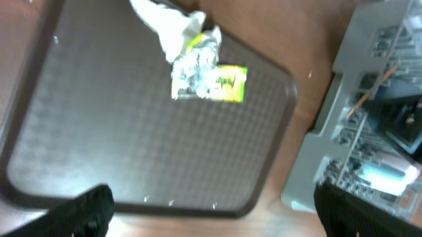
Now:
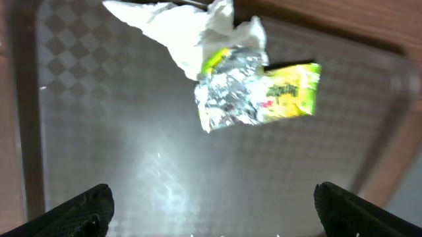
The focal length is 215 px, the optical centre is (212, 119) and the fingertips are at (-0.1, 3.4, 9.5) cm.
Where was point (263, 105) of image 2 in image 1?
[213, 87]
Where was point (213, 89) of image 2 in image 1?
[186, 67]
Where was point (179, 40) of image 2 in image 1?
[169, 30]
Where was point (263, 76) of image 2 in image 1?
[216, 67]
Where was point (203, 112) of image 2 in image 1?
[175, 82]
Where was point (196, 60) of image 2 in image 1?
[177, 45]
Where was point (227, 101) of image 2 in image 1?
[192, 78]
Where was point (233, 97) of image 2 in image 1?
[197, 75]
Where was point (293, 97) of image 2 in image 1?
[231, 88]
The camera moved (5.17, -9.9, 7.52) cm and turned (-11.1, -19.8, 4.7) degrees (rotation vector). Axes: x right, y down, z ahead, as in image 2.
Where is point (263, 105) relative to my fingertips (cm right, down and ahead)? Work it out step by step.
Same point in image 1: (213, 87)
Lens distortion: small
Corrected for the turn = (213, 87) rotated by (11.1, 19.8, -4.7) degrees = (288, 35)
Disparity in y = 35 − 105 = -70 px
Pixels from centre = 35 − 119 = -84 px
Depth = (focal length × move down − pixels from centre × move ahead) ÷ disparity = (215 × (-9.9) − (-84) × 7.52) ÷ (-70) = (-2128.5 − (-631.68)) ÷ (-70) = -1496.82 ÷ (-70) = 21.4 cm
Right of the camera = (x − centre x) × depth ÷ focal length = (263 − 212) × 21.4 ÷ 215 = 5.1 cm
Down from the camera = (y − centre y) × depth ÷ focal length = (105 − 119) × 21.4 ÷ 215 = -1.4 cm
Offset = (right, down, depth) − fingertips = (5.1, -1.4, 21.4) − (-0.1, 3.4, 9.5) = (5.2, -4.8, 11.9) cm
Between the fingers? no
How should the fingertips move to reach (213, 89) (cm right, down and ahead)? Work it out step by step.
Same point in image 1: (186, 67)
Lens distortion: small
Corrected for the turn = (186, 67) rotated by (11.1, 19.8, -4.7) degrees = (256, 18)
Disparity in y = 18 − 89 = -71 px
Pixels from centre = 18 − 119 = -101 px
Depth = (focal length × move down − pixels from centre × move ahead) ÷ disparity = (215 × (-9.9) − (-101) × 7.52) ÷ (-71) = (-2128.5 − (-759.52)) ÷ (-71) = -1368.98 ÷ (-71) = 19.3 cm
Right of the camera = (x − centre x) × depth ÷ focal length = (213 − 212) × 19.3 ÷ 215 = 0.1 cm
Down from the camera = (y − centre y) × depth ÷ focal length = (89 − 119) × 19.3 ÷ 215 = -2.7 cm
Offset = (right, down, depth) − fingertips = (0.1, -2.7, 19.3) − (-0.1, 3.4, 9.5) = (0.2, -6.1, 9.8) cm
Between the fingers? no
